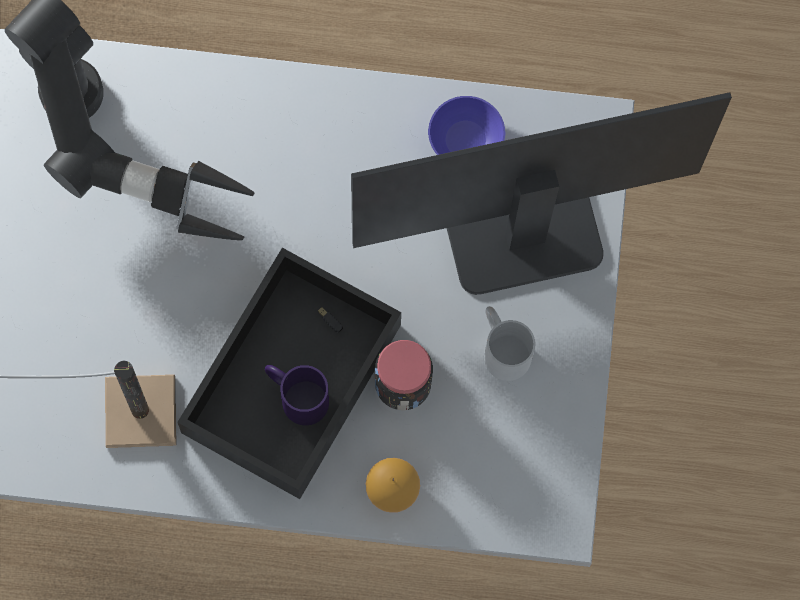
The image puts the jar seen at 403,375 at a depth of 3.39 metres.
The scene depth at the bowl seen at 464,125 is 3.61 metres.
Comparing how far the mug seen at 302,393 and the point at 778,320 are from the camera, the nearer is the mug seen at 302,393.
